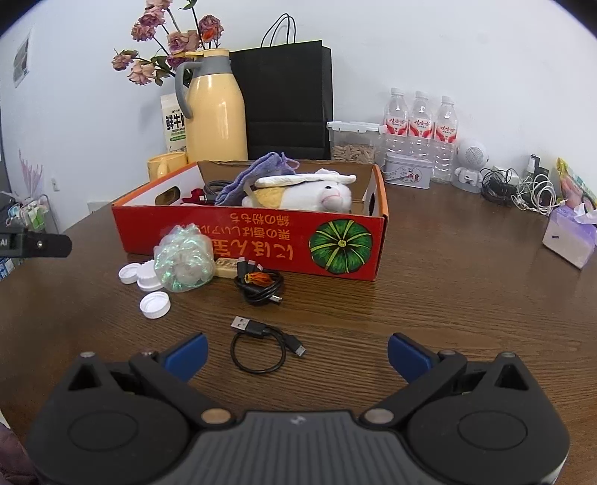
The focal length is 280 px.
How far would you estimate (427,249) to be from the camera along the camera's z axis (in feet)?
1.086

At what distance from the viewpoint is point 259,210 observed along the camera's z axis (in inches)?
9.96

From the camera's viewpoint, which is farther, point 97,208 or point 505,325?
point 97,208

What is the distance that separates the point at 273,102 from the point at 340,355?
0.602 metres

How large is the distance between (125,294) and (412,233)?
37.6cm

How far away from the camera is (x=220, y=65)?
0.454 metres

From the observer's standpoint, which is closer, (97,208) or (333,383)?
(333,383)

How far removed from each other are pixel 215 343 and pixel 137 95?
1025mm

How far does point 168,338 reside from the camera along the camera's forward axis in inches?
8.40

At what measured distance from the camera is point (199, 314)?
0.238m

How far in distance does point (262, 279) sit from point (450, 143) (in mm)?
586

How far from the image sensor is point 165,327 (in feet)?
0.733

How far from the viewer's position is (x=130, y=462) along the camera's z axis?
0.036 meters

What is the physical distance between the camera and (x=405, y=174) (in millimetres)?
554

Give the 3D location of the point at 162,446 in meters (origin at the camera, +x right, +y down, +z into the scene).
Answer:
(-0.027, 0.035, 0.042)

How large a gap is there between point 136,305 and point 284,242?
16.5 cm

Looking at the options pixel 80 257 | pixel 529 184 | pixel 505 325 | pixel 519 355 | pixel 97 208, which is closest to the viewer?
pixel 519 355

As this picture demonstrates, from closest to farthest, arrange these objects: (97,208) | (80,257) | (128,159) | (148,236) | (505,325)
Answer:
1. (505,325)
2. (148,236)
3. (80,257)
4. (128,159)
5. (97,208)

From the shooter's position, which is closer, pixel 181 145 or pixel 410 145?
pixel 410 145

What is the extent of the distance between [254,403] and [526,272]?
0.367 metres

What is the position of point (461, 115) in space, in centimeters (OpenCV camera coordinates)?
(41.5, -39.3, 53.9)

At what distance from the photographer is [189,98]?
1.543ft

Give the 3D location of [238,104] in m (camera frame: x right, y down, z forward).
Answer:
(-0.129, -0.354, 0.512)
